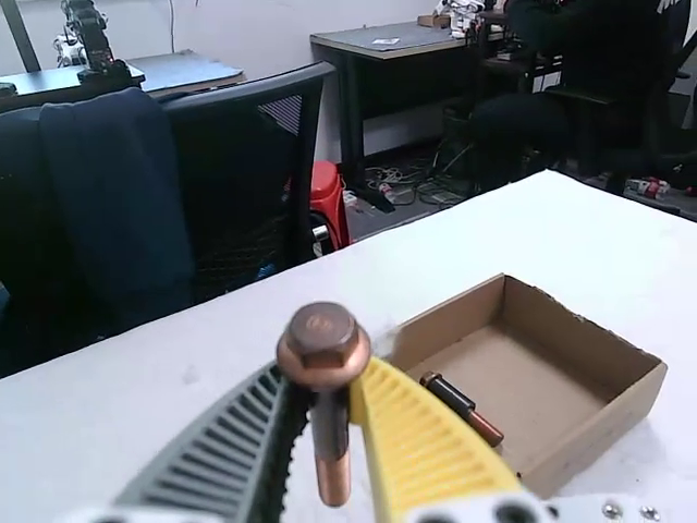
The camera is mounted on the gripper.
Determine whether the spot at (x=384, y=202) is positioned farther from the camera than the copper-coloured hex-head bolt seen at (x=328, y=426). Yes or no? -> Yes.
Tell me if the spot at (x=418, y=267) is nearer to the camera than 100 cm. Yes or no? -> Yes.
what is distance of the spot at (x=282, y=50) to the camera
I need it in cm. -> Approximately 243.1 cm.
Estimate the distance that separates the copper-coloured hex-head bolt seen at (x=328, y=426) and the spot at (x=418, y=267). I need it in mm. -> Approximately 552 mm.
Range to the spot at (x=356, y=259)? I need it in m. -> Approximately 0.702 m.
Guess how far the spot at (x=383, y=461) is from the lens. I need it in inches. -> Approximately 3.6 in.
